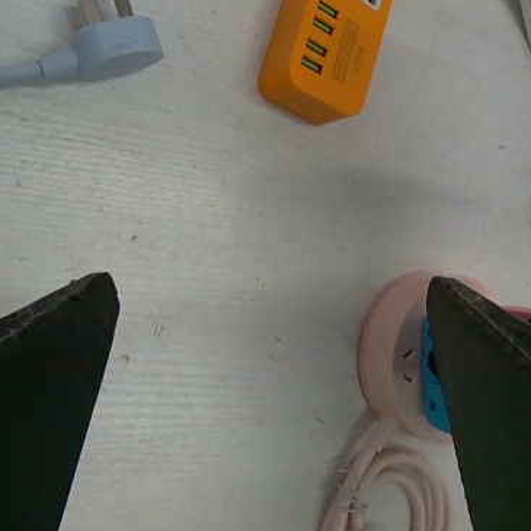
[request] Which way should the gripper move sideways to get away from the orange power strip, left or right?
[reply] left
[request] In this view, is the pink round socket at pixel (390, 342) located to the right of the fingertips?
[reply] yes
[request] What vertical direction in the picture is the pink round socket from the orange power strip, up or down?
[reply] down
